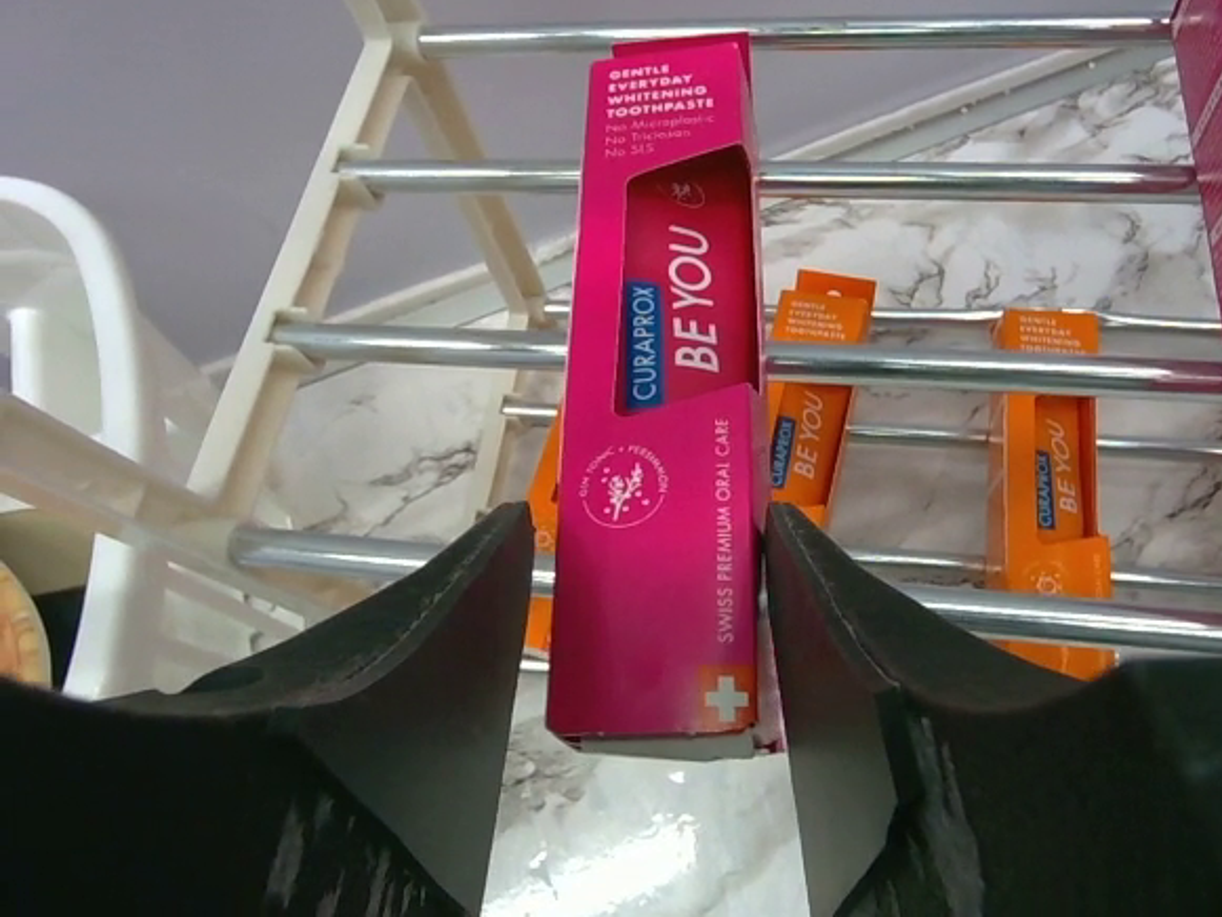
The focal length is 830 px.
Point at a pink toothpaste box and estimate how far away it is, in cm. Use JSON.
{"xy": [661, 501], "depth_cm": 14.5}
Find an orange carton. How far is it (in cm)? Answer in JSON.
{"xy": [1048, 549], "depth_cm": 29.6}
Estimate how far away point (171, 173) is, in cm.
36.6
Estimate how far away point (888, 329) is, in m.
0.415
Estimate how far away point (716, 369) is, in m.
0.165
